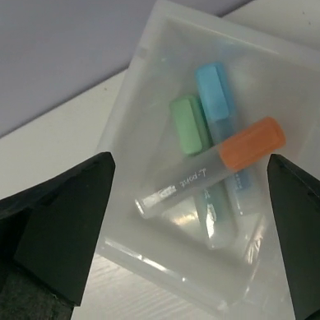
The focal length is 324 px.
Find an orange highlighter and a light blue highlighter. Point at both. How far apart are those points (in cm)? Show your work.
Orange highlighter: pixel (253, 143), depth: about 22.3 cm
Light blue highlighter: pixel (215, 94), depth: about 24.2 cm
Gap across the image: about 4.4 cm
Depth gap = 24.2 - 22.3 = 1.9 cm
Total distance = sqrt(gap across the image^2 + depth gap^2) = sqrt(4.4^2 + 1.9^2) = 4.8 cm
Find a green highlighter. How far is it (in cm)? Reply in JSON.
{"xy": [188, 125], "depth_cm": 24.5}
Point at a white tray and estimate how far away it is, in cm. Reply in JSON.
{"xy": [153, 16], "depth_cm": 19.3}
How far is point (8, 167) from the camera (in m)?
0.29
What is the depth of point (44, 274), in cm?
8.7
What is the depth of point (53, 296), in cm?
9.3
